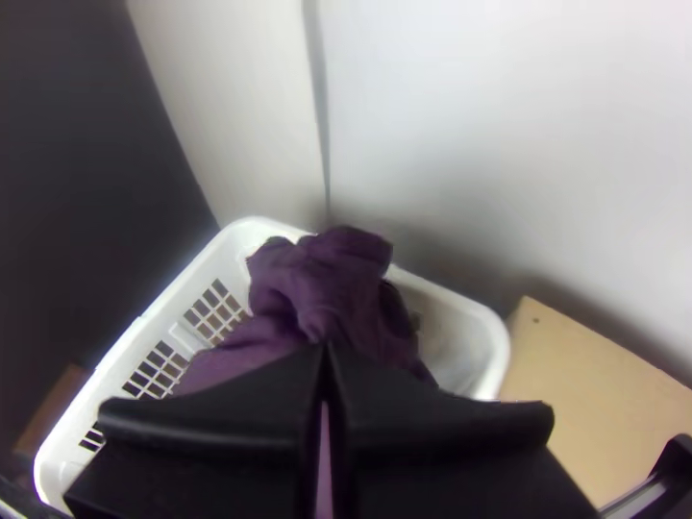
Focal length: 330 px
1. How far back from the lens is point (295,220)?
80.0cm
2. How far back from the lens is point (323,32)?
40.1cm
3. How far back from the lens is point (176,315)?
43.1cm
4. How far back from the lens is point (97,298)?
75.5cm
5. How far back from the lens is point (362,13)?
35.1cm
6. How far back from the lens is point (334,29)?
38.9cm
